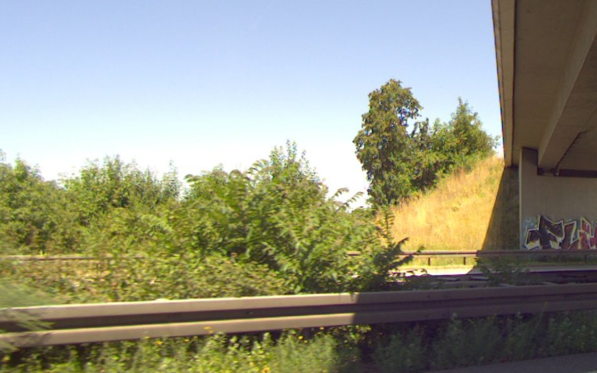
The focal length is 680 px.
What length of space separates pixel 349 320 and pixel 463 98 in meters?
48.1

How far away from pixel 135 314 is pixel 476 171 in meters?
42.7

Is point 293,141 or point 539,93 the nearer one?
point 539,93

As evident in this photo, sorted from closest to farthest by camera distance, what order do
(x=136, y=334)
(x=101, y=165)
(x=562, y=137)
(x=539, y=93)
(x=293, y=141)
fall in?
(x=136, y=334), (x=539, y=93), (x=562, y=137), (x=101, y=165), (x=293, y=141)

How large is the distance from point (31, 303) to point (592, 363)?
494 cm

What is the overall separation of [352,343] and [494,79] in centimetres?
1685

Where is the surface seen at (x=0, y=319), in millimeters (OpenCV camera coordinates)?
(-2222, 972, 5377)

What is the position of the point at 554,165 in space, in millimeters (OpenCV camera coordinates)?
(14668, -1175, 37426)

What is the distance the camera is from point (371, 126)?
5363 cm

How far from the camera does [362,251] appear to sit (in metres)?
7.11

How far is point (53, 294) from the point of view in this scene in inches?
224

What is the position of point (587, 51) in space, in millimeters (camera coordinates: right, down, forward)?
(5858, -2624, 13211)

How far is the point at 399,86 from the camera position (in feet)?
173

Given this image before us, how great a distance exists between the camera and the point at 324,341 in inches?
243

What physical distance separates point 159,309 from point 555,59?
15.0 meters

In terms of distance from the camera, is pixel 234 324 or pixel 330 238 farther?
pixel 330 238

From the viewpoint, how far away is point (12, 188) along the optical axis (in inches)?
1205

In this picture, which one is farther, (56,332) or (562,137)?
(562,137)

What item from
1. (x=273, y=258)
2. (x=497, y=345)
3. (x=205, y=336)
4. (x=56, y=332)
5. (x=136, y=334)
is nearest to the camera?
(x=56, y=332)

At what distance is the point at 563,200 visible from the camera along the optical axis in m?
37.4

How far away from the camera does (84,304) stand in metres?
5.58

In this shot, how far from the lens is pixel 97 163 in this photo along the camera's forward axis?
3201 cm

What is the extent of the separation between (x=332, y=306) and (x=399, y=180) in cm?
4564
